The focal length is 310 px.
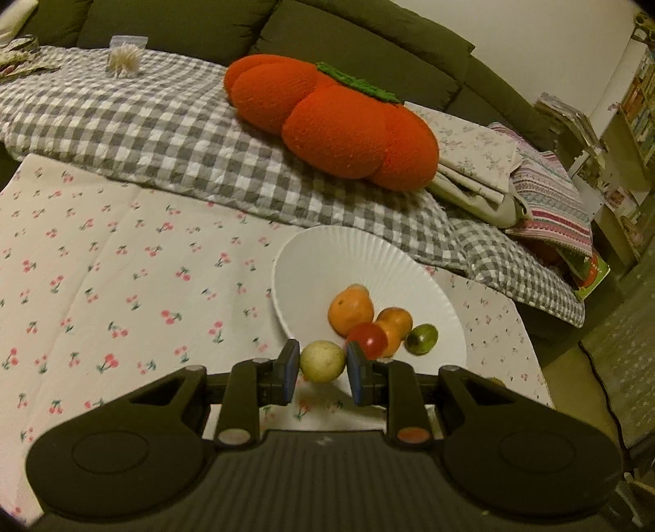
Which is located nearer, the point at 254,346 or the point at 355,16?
the point at 254,346

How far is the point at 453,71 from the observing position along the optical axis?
69.8 centimetres

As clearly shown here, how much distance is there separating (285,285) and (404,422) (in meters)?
0.20

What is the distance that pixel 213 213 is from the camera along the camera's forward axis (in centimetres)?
32.0

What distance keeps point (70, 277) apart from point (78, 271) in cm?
1.0

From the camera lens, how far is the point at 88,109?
25.5 centimetres

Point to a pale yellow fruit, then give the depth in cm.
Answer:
[321, 360], 14.3 cm

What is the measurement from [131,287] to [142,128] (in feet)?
0.67

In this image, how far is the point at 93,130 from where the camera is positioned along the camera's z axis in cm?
25.6

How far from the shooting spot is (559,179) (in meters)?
0.61

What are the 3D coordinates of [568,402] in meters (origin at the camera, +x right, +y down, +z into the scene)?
(1.262, 0.655, 1.092)

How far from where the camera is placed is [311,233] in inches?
12.18

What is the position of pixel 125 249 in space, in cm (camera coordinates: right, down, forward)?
(-18.5, -2.4, 24.0)

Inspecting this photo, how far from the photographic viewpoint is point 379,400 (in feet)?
0.34

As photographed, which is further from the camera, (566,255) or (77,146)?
(566,255)

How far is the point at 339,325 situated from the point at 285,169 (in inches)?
8.14

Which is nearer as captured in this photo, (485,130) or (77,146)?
(77,146)

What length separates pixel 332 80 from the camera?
0.36 meters
